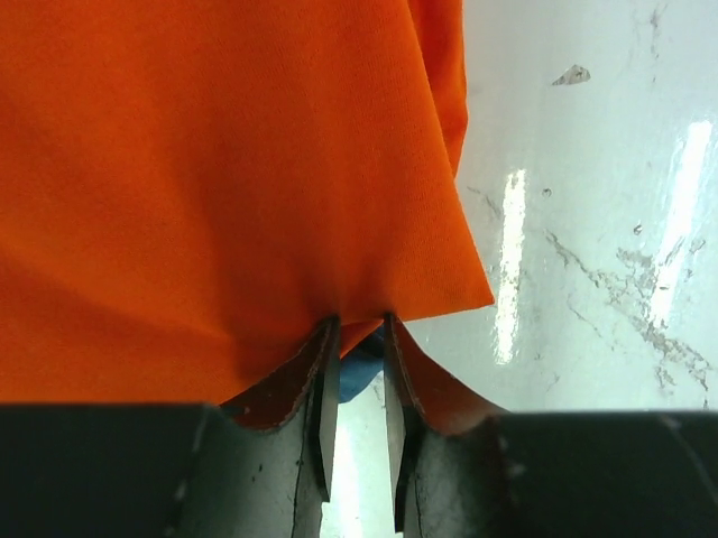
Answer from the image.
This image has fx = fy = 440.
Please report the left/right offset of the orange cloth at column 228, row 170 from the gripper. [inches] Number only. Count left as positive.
1.6

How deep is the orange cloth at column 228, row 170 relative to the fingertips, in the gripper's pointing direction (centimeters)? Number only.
2.7

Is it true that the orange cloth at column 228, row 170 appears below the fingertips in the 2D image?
no

